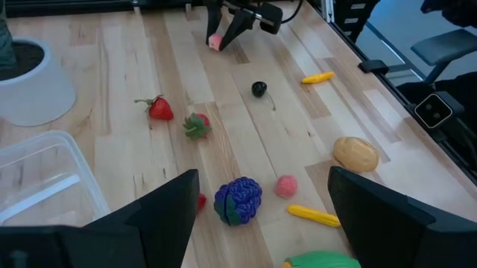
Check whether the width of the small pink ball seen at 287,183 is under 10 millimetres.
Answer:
No
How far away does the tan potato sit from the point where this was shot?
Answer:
314 millimetres
